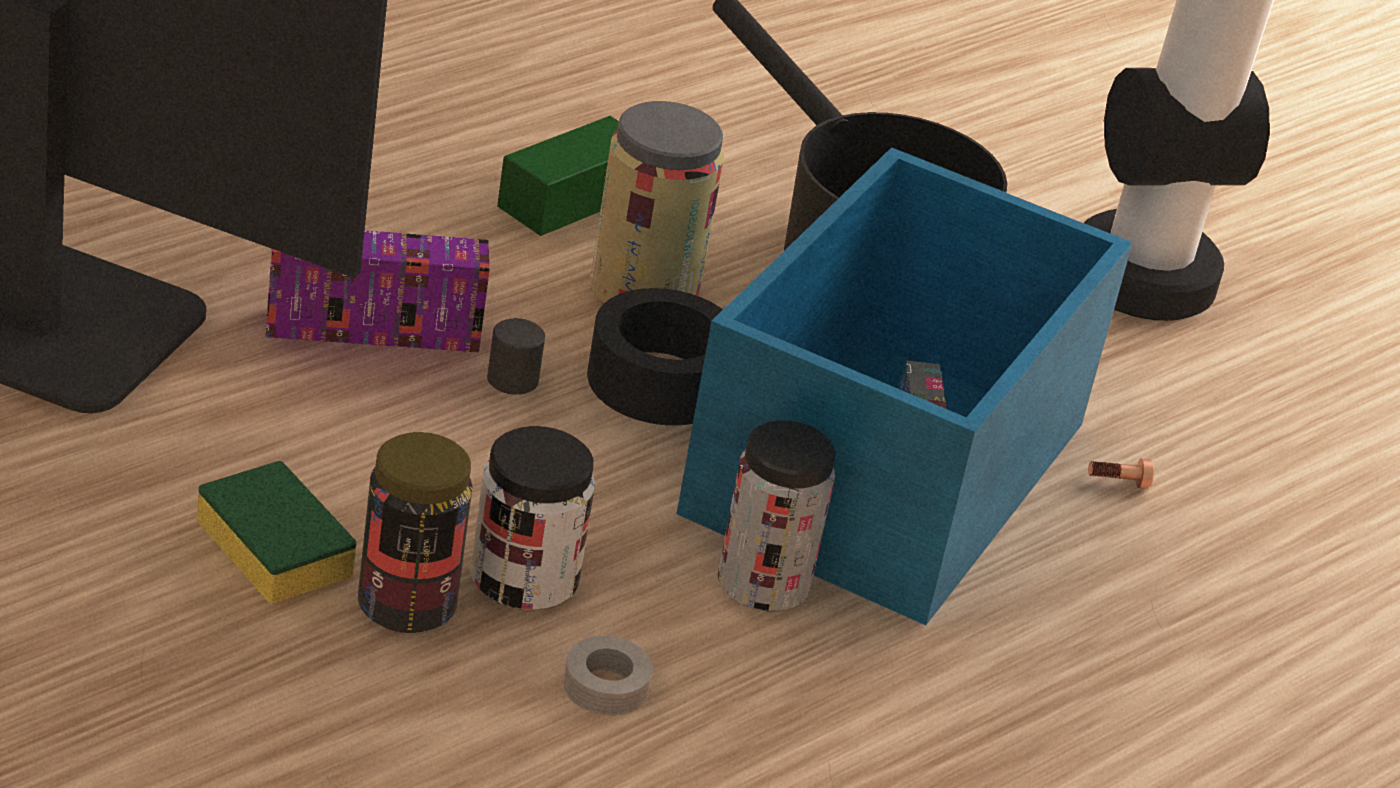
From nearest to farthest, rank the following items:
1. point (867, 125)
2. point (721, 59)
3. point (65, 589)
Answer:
point (65, 589), point (867, 125), point (721, 59)

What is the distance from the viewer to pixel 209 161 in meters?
2.064

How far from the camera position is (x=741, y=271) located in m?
2.404

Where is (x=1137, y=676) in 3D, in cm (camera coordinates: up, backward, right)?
(-19.6, -206.0, 30.4)

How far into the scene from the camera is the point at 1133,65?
9.165ft

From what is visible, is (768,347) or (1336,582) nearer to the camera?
(768,347)

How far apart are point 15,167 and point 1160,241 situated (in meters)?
0.919

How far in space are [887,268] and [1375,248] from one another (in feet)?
1.729

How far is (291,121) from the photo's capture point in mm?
2020

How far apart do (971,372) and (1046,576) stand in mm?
232

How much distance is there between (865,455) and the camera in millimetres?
2025

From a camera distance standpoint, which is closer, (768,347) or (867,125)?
(768,347)

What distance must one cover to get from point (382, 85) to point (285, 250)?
507mm

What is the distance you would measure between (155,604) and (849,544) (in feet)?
1.568

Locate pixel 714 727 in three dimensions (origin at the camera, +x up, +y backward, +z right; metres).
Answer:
(-0.220, -1.952, 0.010)

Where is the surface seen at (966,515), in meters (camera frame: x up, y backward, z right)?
(-0.084, -2.050, 0.184)

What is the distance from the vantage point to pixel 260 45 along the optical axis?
1.997 meters

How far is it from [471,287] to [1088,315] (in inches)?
18.07

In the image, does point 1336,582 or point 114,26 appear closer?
point 114,26

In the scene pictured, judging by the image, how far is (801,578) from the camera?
204.2 centimetres

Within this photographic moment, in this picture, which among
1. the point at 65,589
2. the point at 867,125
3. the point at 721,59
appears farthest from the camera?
the point at 721,59

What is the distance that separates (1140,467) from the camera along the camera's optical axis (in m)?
2.234

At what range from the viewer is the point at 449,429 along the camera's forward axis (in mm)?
2173
